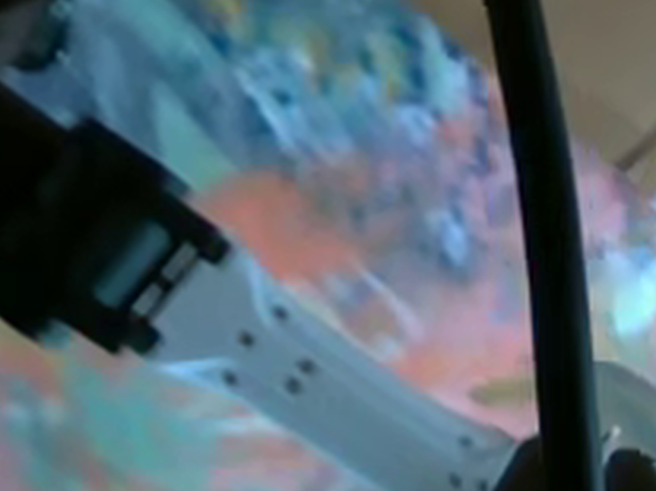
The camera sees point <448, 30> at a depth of 0.994 m.
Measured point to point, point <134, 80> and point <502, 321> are 0.472 m apart.
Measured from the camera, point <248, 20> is 1.079 m away.
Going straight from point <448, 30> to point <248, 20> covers 0.211 m.
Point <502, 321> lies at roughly 1.169 m from the camera.
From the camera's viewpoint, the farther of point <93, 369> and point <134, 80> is point <93, 369>.
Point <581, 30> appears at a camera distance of 0.950 m.
